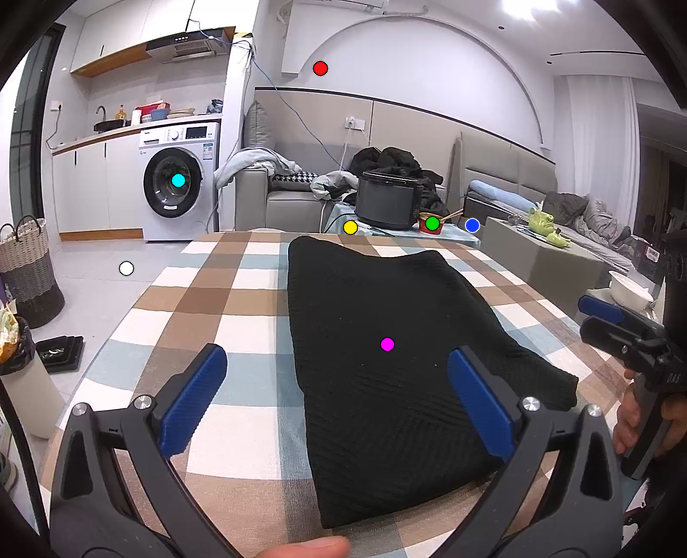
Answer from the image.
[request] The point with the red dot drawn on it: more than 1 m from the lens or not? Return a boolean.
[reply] True
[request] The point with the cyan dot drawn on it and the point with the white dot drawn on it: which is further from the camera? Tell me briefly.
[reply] That's the point with the cyan dot drawn on it.
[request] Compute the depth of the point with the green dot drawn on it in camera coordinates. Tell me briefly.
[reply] Looks like 1.21 m.
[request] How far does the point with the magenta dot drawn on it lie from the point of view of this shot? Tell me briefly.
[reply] I'd estimate 0.27 m.
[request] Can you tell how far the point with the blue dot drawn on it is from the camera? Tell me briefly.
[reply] Its depth is about 2.61 m.
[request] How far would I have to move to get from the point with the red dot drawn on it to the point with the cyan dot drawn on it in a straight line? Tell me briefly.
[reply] Close to 1.83 m.
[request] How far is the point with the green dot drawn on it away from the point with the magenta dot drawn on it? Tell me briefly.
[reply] Approximately 1.08 m.
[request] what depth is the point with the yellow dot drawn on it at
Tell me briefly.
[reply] It's 1.25 m away.
